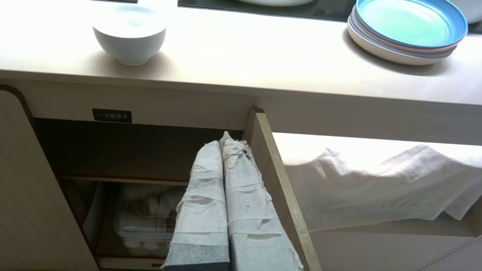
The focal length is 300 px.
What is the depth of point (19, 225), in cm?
83.8
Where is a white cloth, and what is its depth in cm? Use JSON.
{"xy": [382, 181], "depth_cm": 80.5}
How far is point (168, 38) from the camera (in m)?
0.544
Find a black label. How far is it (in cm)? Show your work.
Pixel: (112, 115)
Edges: (93, 114), (131, 117)
Size in the image = √((131 − 93)² + (117 − 114)²) = 38 px
True size ≈ 6.9 cm
Distance from the camera = focal length × true size / size in the image = 300 × 6.9 / 38 = 54.5 cm
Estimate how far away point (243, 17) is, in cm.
63.2
